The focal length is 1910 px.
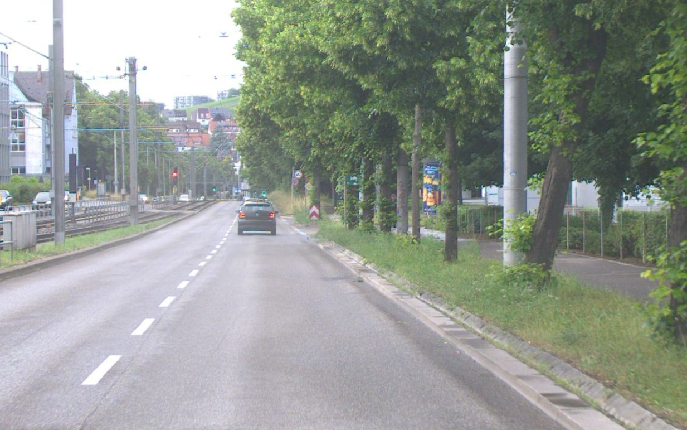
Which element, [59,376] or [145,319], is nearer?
[59,376]

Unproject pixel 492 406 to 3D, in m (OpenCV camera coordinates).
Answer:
(1.09, 1.39, 14.00)

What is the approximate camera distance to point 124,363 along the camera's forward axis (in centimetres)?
1723

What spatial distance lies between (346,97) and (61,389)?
4857cm

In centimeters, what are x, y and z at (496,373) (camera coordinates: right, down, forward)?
(134, 138, 1675)

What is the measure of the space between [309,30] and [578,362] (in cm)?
3719

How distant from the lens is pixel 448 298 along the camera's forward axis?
1036 inches

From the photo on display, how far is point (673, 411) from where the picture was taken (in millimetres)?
12312

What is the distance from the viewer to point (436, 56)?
36167mm

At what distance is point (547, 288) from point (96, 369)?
28.9ft

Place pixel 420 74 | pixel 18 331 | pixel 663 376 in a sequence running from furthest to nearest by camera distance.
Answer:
pixel 420 74, pixel 18 331, pixel 663 376

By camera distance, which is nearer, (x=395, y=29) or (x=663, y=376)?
(x=663, y=376)

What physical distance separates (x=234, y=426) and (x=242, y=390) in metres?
2.39

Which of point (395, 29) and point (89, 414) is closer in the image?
point (89, 414)

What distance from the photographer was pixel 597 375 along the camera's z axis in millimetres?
14557

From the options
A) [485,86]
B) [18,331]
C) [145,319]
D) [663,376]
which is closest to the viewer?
[663,376]

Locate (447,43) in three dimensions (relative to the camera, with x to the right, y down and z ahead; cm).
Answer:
(204, -334, 3760)

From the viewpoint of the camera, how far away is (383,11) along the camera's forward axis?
35.4 metres

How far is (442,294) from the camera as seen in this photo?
1080 inches

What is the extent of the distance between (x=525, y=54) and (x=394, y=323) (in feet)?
32.6

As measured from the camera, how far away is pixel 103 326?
22.2 meters

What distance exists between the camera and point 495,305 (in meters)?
23.0

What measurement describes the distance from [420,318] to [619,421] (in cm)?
1173
